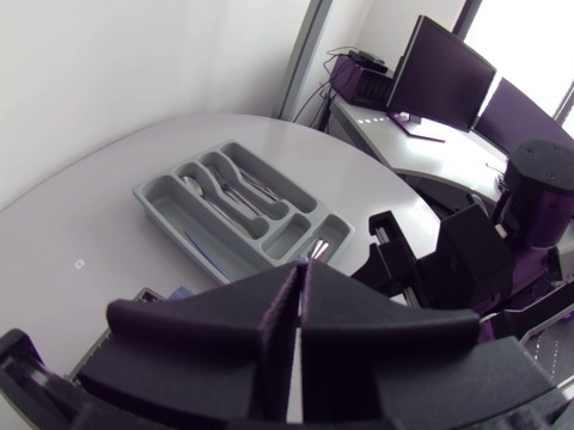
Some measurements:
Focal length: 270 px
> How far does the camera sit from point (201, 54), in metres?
about 0.686 m
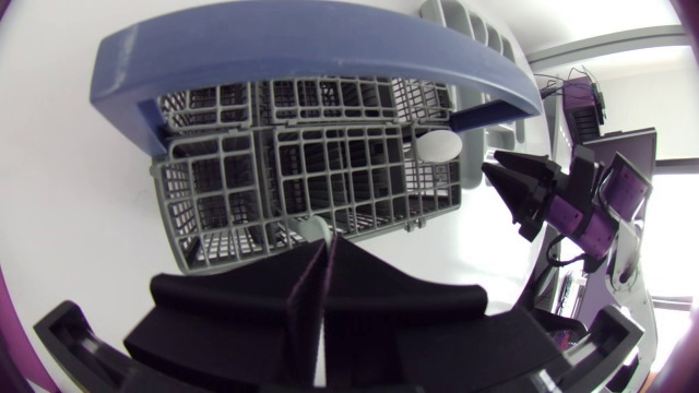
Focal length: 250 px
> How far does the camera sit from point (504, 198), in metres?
about 0.238 m
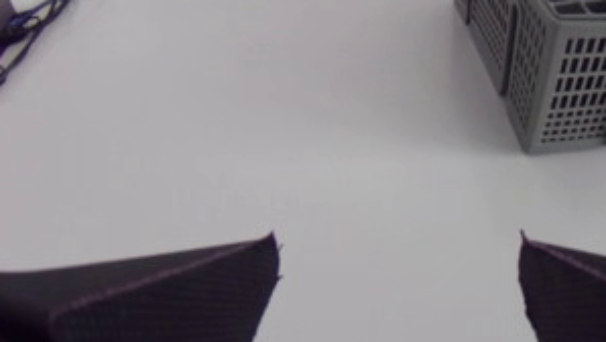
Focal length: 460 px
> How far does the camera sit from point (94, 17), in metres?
about 0.560 m
